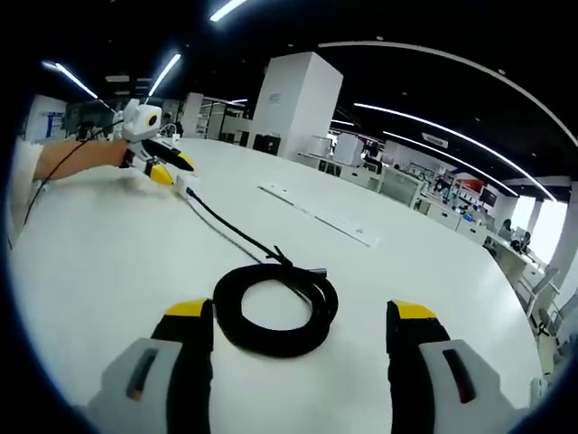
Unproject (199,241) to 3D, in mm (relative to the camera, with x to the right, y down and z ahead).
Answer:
(-115, 24, 195)

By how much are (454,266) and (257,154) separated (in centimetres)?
112.9

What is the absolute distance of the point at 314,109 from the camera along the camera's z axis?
2.915m

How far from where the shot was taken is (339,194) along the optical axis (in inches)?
23.30

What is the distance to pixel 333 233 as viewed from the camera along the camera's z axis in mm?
311

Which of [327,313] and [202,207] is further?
[202,207]

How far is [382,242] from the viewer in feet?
1.064

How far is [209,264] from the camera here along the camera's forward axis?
0.553 ft

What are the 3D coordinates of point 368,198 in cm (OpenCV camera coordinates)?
(25.0, -8.1, 67.3)

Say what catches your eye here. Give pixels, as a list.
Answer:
- coiled black cable [275, 309]

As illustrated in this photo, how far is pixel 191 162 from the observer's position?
32.9 centimetres

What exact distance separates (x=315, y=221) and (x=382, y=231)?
0.502ft

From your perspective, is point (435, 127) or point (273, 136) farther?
point (435, 127)

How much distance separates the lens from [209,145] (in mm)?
1125

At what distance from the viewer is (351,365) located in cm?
10.4

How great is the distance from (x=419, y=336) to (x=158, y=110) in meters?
0.457

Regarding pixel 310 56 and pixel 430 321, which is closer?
pixel 430 321

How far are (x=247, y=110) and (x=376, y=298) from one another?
4304 millimetres
